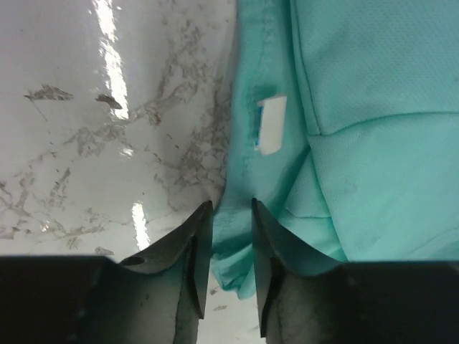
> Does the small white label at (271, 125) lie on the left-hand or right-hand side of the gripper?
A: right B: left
A
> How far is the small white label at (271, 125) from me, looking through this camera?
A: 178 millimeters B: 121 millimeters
B
